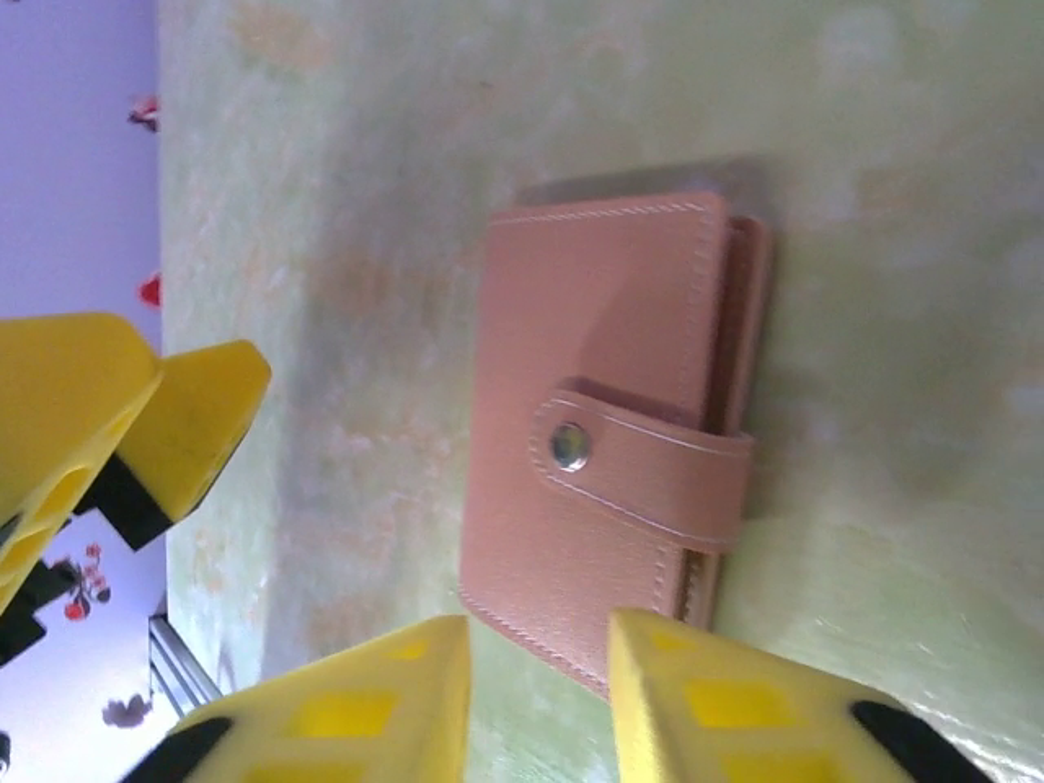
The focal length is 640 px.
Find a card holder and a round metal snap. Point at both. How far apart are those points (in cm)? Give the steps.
Card holder: at (622, 305), depth ≈ 12.8 cm
Round metal snap: at (571, 444), depth ≈ 13.2 cm
Difference across the image ≈ 3.0 cm
Depth difference = 13.2 − 12.8 = 0.4 cm
Total distance = √(difference across the image² + depth difference²) = √(3.0² + 0.4²) = 3.0 cm
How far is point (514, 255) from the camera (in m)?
0.155
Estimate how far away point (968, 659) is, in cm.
9.9
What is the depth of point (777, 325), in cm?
12.2
